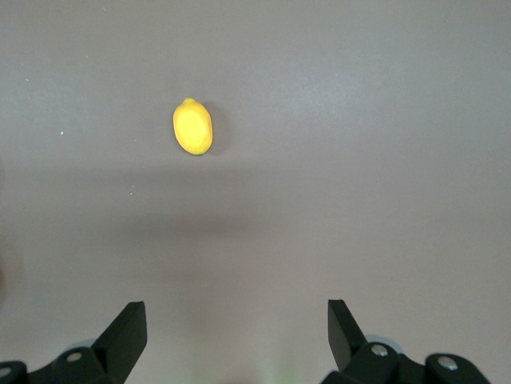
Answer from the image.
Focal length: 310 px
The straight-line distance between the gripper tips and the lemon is 37.6 centimeters.
